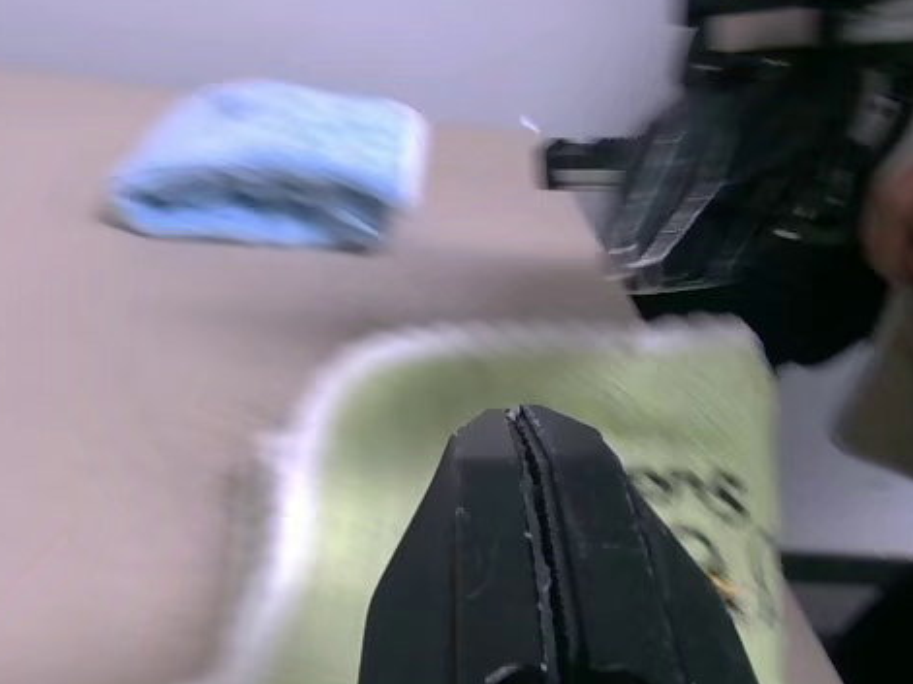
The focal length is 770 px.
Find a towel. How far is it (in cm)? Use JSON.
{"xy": [270, 163], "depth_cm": 39.3}
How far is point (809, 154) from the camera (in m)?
0.159
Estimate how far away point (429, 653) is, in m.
0.060
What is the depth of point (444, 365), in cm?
20.9
